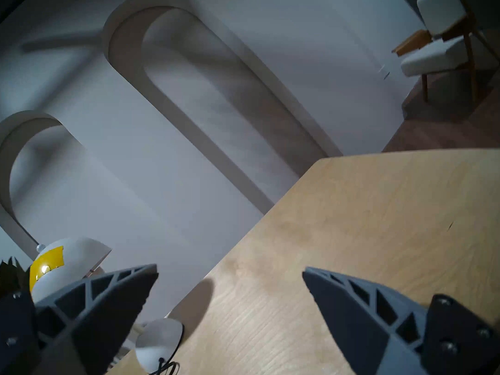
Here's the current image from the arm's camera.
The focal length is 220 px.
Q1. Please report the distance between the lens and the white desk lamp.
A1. 33.4 cm

